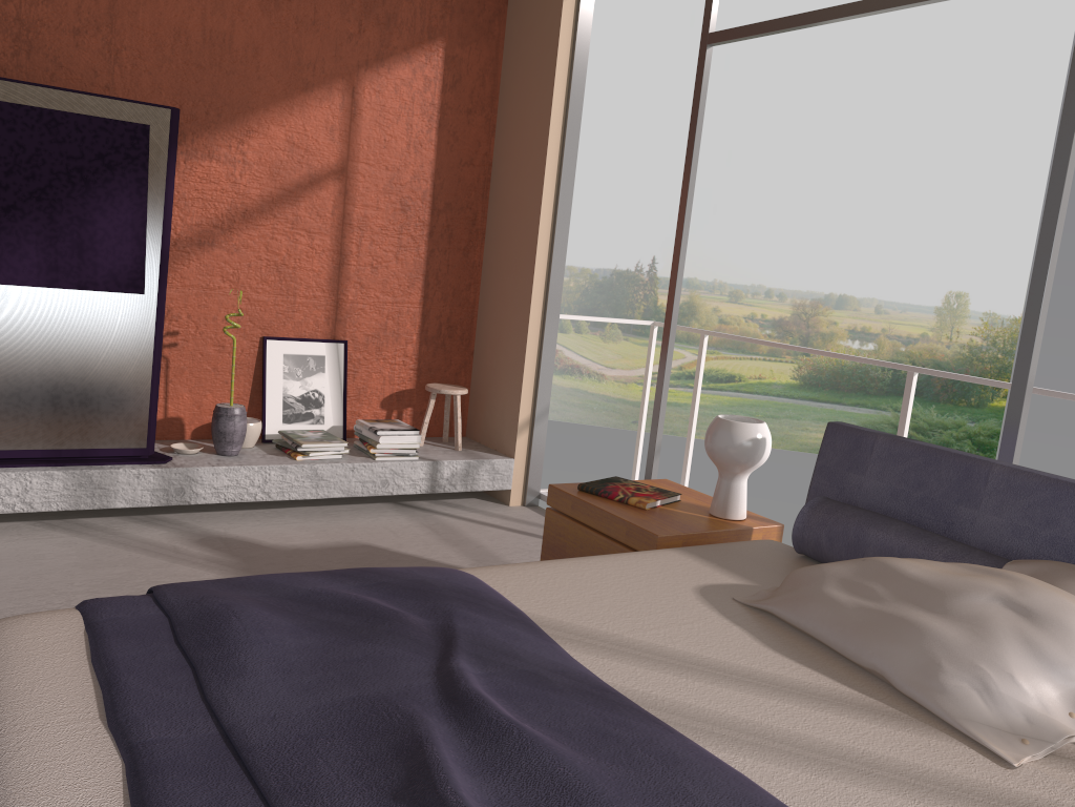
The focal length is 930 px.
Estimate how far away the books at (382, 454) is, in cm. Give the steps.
Edges: (354, 446), (418, 456)
Physical size ~ 34.7 cm
Size in the image = sqrt((418 - 354)**2 + (456 - 446)**2) = 65 px
Distance = focal length * physical size / size in the image = 930 * 34.7 / 65 = 496.5 cm
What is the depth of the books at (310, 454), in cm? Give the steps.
Edges: (274, 444), (348, 452)
Physical size ~ 37.7 cm
Size in the image = sqrt((348 - 274)**2 + (452 - 444)**2) = 74 px
Distance = focal length * physical size / size in the image = 930 * 37.7 / 74 = 473.8 cm
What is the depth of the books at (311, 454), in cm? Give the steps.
Edges: (275, 445), (347, 452)
Physical size ~ 36.8 cm
Size in the image = sqrt((347 - 275)**2 + (452 - 445)**2) = 72 px
Distance = focal length * physical size / size in the image = 930 * 36.8 / 72 = 475.3 cm
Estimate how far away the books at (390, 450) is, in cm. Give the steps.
Edges: (356, 444), (417, 454)
Physical size ~ 33.0 cm
Size in the image = sqrt((417 - 356)**2 + (454 - 444)**2) = 62 px
Distance = focal length * physical size / size in the image = 930 * 33.0 / 62 = 495.0 cm
